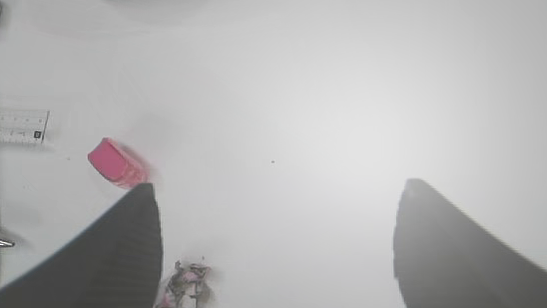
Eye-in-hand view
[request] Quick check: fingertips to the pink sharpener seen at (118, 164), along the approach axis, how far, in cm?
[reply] 18.2
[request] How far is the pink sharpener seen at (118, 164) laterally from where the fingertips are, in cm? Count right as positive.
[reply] -10.1
